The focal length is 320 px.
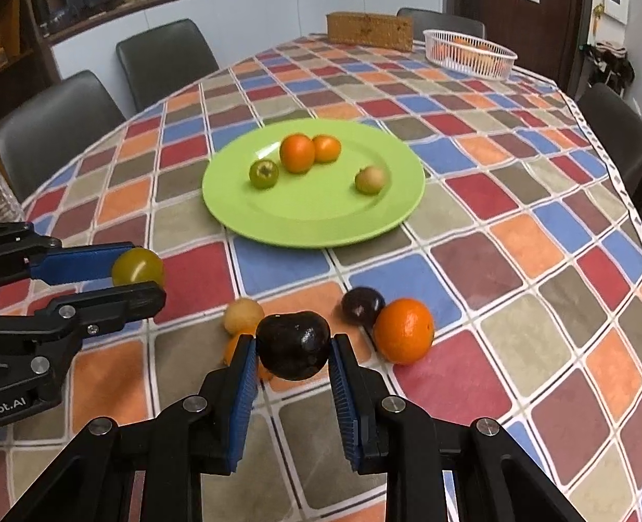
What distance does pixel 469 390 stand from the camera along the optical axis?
182 millimetres

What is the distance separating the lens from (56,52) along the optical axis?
0.557m

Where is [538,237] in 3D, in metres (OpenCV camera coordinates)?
(0.221, -0.023, 0.270)

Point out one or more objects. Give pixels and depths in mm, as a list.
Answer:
- wicker box (368, 29): 744 mm
- green plate (398, 202): 275 mm
- dark plum (293, 344): 112 mm
- green tomato (264, 172): 295 mm
- white basket (470, 52): 601 mm
- small tan fruit (371, 180): 286 mm

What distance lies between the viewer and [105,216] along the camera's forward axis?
30.2cm

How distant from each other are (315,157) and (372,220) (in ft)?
0.366

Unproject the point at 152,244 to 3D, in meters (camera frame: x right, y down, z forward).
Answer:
(-0.156, -0.015, 0.270)

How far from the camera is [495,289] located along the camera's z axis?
23.2 centimetres

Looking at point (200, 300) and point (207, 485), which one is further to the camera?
point (200, 300)

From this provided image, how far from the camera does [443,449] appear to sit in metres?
0.068

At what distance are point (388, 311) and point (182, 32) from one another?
1255 millimetres

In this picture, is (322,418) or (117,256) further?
(322,418)

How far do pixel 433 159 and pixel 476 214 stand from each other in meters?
0.099

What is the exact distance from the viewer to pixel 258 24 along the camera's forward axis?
52.01 inches

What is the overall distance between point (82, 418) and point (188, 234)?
0.186 metres

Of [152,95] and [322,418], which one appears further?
[152,95]

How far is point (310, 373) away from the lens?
11.8 centimetres

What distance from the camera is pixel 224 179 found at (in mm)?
308
